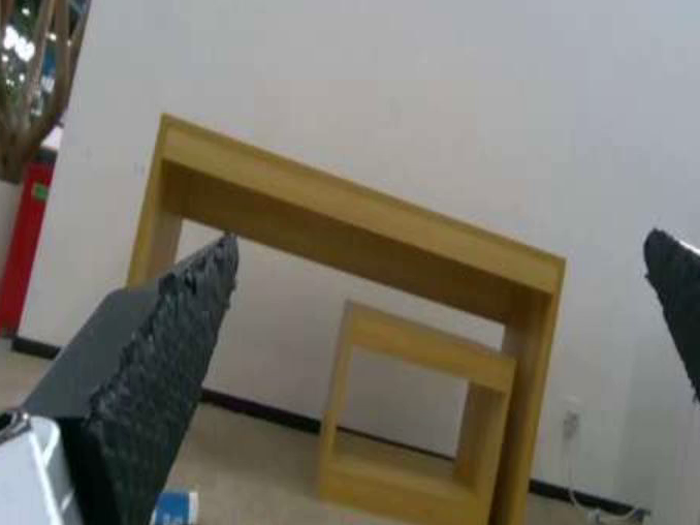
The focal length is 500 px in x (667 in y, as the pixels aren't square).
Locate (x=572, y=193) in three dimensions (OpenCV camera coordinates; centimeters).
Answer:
(99.9, -23.3, 213.9)

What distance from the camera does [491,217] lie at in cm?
211.2

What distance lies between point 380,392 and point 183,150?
3.526 ft

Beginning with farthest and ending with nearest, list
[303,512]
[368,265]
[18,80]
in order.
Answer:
[18,80], [368,265], [303,512]

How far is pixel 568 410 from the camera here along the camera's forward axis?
215.2 centimetres

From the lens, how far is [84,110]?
2007 millimetres

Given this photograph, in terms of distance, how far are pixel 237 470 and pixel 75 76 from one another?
131.3 cm

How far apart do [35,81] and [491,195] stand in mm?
2030

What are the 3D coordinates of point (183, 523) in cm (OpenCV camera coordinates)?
(-38.3, 45.1, 119.2)

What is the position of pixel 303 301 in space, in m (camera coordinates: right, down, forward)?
(-0.193, 0.119, 2.083)

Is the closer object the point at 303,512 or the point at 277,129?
the point at 303,512

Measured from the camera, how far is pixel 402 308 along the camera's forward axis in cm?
211.5

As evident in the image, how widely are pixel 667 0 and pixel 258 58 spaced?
6.169 ft

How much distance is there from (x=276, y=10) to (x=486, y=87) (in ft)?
3.01

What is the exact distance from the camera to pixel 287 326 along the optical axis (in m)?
2.07

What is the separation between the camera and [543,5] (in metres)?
2.12

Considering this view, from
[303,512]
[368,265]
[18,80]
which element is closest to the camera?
[303,512]

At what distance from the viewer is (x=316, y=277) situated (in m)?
2.09

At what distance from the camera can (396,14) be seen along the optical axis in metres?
2.08

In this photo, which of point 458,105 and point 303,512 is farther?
point 458,105

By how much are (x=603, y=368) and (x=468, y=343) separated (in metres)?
0.93

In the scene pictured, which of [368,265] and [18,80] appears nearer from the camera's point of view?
[368,265]

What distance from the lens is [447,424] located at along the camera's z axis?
82.75 inches
